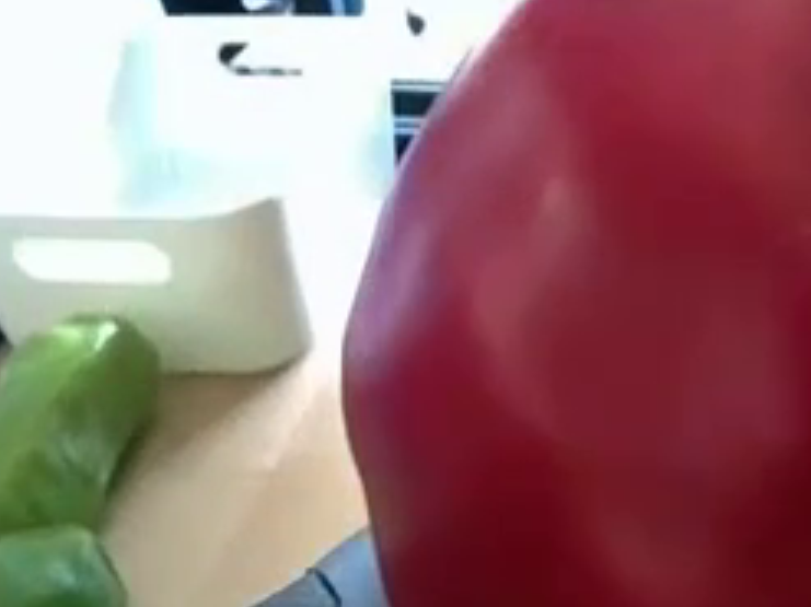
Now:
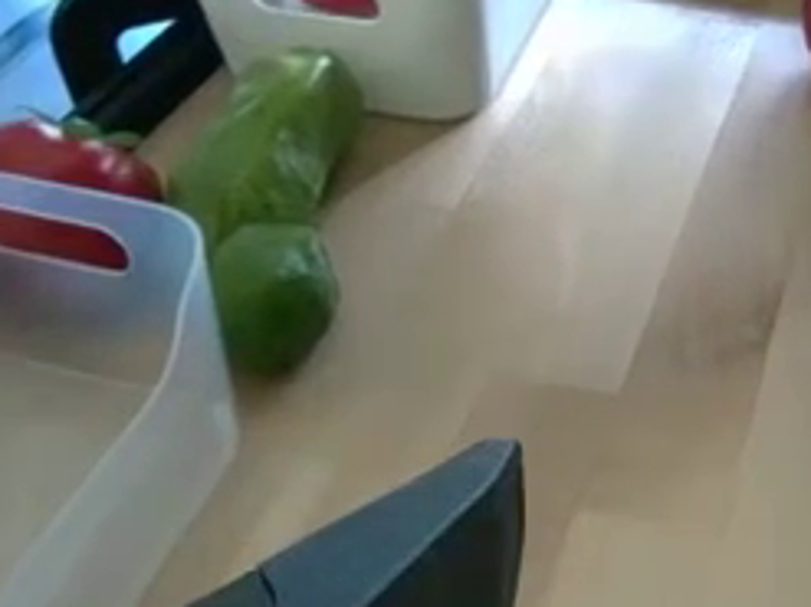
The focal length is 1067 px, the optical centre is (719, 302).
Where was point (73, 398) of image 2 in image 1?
out of view
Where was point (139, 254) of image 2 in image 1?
out of view
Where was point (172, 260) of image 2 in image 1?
out of view
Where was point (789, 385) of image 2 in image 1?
out of view
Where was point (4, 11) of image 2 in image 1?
out of view
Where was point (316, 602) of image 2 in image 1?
on the gripper
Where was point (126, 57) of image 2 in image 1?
out of view
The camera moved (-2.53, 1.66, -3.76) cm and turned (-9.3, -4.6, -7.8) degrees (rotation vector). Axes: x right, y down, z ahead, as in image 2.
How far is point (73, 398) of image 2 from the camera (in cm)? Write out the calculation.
In image 1: out of view, so can't triangulate
Estimated depth ≈ 36.1 cm
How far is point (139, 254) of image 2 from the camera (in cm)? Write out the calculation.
In image 1: out of view, so can't triangulate
Estimated depth ≈ 32.8 cm
